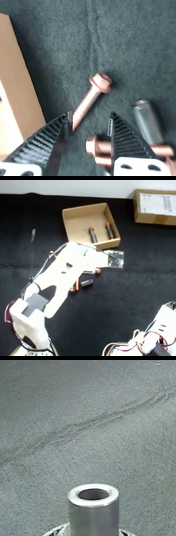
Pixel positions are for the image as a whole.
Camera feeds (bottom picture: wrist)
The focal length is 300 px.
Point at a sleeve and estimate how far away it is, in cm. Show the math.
Position in the image: (92, 529)
Endpoints: (70, 534), (118, 534)
Size in the image = 118 - 70 = 48 px
Actual size ≈ 2.0 cm
Depth = focal length · actual size / size in the image = 300 · 2.0 / 48 = 12.5 cm
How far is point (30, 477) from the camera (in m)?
0.287
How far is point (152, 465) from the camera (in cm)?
32.0
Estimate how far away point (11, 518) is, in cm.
26.3
